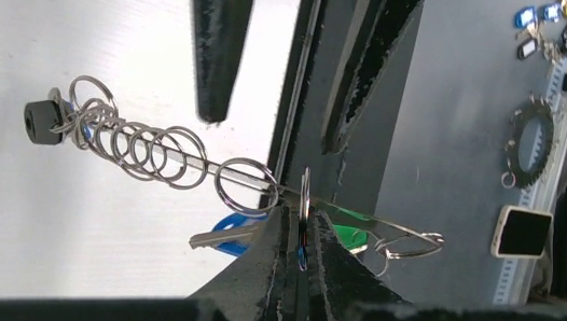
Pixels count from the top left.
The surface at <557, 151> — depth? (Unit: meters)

0.753 m

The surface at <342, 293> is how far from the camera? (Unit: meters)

0.080 m

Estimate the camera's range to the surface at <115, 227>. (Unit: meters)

0.356 m

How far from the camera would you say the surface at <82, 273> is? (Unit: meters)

0.349 m

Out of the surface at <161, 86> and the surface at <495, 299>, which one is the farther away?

the surface at <495, 299>

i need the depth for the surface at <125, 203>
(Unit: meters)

0.357 m

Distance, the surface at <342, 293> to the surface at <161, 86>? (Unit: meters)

0.303 m

